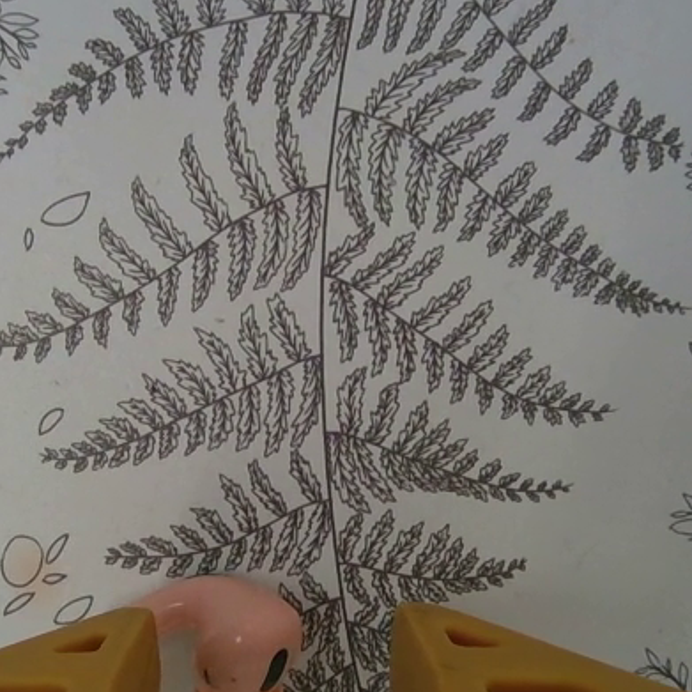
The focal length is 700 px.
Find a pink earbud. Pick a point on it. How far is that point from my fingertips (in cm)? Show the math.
Where the fingertips would meet: at (275, 641), depth ≈ 9.4 cm
Pink earbud: at (246, 627), depth ≈ 9.6 cm
Ahead = object depth - fingertip depth = 9.6 - 9.4 = 0.2 cm
Right of the fingertips ≈ -0.4 cm
Down from the fingertips ≈ -0.1 cm
Distance = sqrt(ahead^2 + right^2 + down^2) = sqrt(0.2^2 + (-0.4)^2 + (-0.1)^2) = 0.5 cm
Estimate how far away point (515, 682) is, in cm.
7.1
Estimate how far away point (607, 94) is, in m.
0.099
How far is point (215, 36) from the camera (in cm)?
10.3
